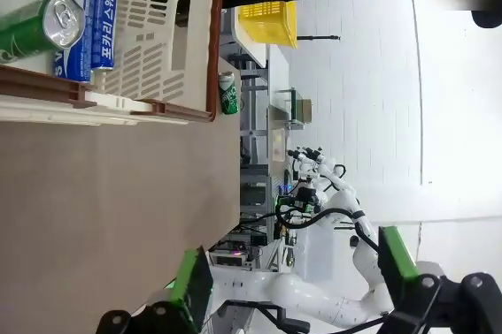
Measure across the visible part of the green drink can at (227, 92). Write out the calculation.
Physical size ≈ 14.0 cm
Edges: (225, 72), (231, 114)
Size in pixels = sqrt((231 - 225)^2 + (114 - 72)^2) = 42 px
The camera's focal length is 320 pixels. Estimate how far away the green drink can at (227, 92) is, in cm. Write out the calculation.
Depth = focal length * physical size / size in pixels = 320 * 14.0 / 42 = 106.7 cm
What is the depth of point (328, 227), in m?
2.858
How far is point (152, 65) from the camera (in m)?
0.410
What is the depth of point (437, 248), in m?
4.209
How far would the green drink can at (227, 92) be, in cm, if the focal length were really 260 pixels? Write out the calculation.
Depth = focal length * physical size / size in pixels = 260 * 14.0 / 42 = 86.7 cm
